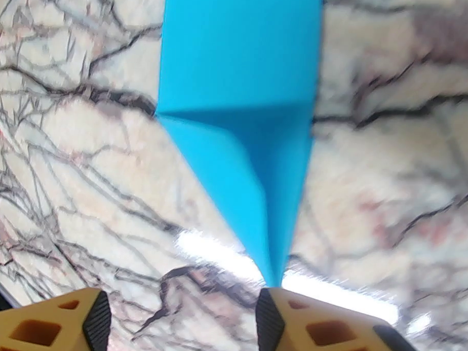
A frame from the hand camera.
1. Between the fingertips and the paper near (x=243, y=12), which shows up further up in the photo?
The paper near (x=243, y=12)
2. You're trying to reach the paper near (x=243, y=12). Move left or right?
Right
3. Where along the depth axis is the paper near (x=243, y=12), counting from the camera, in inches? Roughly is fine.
~7 inches
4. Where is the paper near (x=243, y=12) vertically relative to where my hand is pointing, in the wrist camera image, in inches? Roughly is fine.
Up: 2 inches
